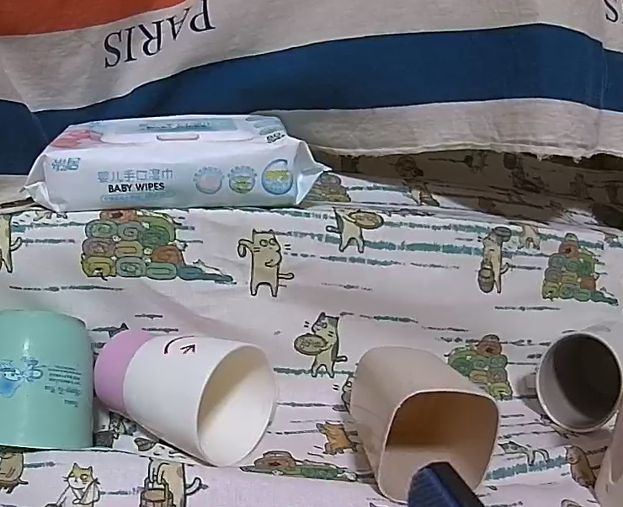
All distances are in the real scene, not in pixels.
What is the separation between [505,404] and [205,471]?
0.285 m

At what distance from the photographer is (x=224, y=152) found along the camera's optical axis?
14.35 inches

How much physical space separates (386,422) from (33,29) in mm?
397

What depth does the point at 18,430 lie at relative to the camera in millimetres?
265

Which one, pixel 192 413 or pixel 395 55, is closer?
pixel 192 413

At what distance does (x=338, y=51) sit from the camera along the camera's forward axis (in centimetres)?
42.7

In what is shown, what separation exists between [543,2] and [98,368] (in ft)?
1.522

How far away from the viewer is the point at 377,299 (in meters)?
0.410

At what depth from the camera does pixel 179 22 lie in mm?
421

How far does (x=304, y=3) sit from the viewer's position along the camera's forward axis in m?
0.413

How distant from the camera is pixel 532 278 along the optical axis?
0.445 m

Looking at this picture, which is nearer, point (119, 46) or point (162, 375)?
point (162, 375)

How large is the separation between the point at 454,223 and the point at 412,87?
125 millimetres

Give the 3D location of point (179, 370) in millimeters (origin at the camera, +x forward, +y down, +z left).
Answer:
(291, 69, 76)

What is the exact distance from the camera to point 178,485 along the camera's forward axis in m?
0.257

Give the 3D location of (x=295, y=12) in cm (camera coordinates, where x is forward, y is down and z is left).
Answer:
(41.6, -20.9, 0.4)

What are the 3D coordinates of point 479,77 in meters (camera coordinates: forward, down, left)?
(0.427, -0.155, -0.155)

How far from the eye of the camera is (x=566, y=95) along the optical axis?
1.288ft

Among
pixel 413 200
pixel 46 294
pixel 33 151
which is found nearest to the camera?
pixel 46 294

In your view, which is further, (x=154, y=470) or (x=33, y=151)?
(x=33, y=151)

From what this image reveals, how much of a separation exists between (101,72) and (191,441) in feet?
1.086

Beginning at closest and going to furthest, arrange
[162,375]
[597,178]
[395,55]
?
[162,375], [395,55], [597,178]

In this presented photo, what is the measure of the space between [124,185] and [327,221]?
151mm
